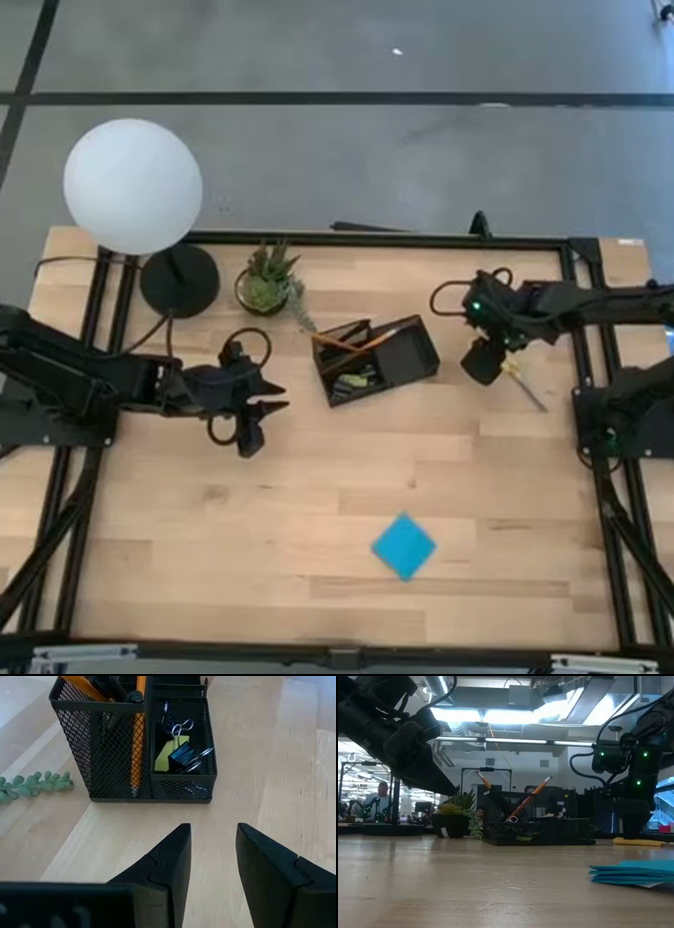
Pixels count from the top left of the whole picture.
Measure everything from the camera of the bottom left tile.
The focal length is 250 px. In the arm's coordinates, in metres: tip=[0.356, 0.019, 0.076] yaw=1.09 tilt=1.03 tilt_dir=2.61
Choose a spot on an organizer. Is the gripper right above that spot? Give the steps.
Organizer: pixel (129, 767)
Going straight down, the gripper lands at: (189, 894)
Error right in the picture ~ -0.048 m
Error up in the picture ~ 0.077 m
Picture right, in the arm's axes = (cos(yaw), sin(yaw)) = (cos(1.09), sin(1.09)) = (0.462, 0.887)
Picture up, in the arm's axes = (-sin(yaw), cos(yaw)) = (-0.887, 0.462)
Move = error right * picture right + error up * picture up = -0.048 * (0.462, 0.887) + 0.077 * (-0.887, 0.462) = (-0.090, -0.007) m
Target = tip + move = (0.356, 0.019) + (-0.090, -0.007) = (0.266, 0.012) m
Distance to move = sqrt((-0.090)**2 + (-0.007)**2) = 0.090 m
Lined up (within 0.02 m)? 0.090 >= 0.02, so no
